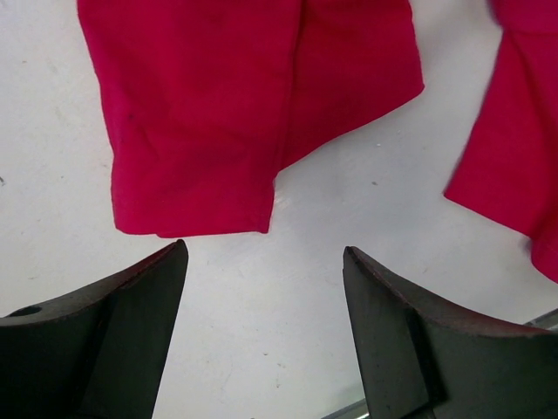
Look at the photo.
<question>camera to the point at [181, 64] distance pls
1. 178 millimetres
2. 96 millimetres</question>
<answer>1</answer>
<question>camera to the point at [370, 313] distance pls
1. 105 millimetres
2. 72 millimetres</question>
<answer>1</answer>
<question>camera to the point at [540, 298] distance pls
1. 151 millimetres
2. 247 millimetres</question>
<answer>2</answer>
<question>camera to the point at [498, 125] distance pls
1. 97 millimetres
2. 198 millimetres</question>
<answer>2</answer>
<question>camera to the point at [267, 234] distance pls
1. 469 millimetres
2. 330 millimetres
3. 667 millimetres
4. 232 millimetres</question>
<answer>4</answer>
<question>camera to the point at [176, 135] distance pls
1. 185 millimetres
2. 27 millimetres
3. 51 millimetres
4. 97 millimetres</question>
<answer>1</answer>
